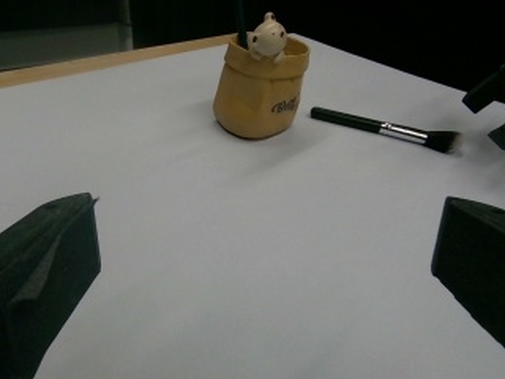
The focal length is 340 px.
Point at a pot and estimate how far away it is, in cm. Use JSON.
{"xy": [259, 86], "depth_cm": 29.1}
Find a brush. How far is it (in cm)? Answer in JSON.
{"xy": [385, 127], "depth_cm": 35.4}
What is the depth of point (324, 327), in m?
0.179
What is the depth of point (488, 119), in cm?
42.8
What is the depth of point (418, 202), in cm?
27.4
